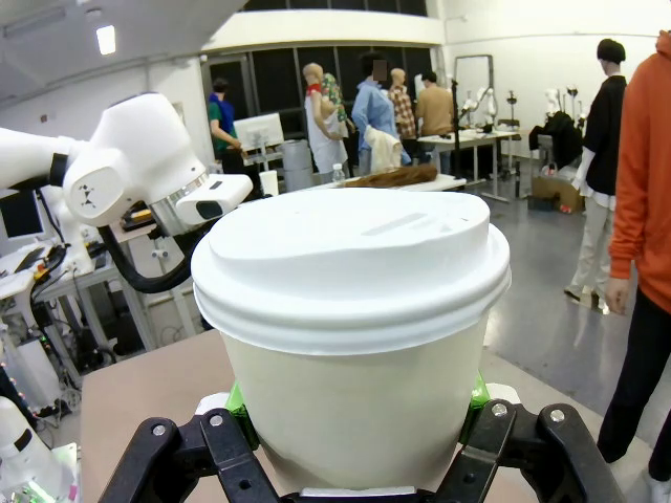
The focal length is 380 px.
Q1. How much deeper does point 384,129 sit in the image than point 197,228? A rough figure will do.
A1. by 230 cm

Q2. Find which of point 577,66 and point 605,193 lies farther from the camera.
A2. Point 577,66 sits farther back.

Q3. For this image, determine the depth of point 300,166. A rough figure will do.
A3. Approximately 466 cm.

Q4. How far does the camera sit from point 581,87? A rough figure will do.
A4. Looks like 492 cm.

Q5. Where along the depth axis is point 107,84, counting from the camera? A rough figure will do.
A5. Maybe 474 cm.

